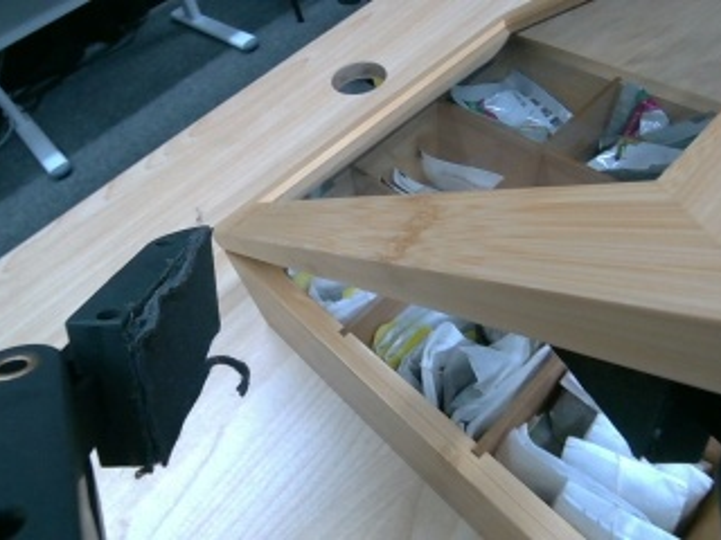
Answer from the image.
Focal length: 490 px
shallower of the spot at (68, 79) and the spot at (458, 32):
The spot at (458, 32).
the spot at (131, 93) depth value:
1.73 m.
the spot at (393, 340) camera distance:
0.22 m.
distance from camera to the spot at (82, 102):
1.74 m.
further back: the spot at (125, 230) or the spot at (598, 174):
The spot at (125, 230).
the spot at (458, 32)–the spot at (82, 102) distance:
1.73 m.
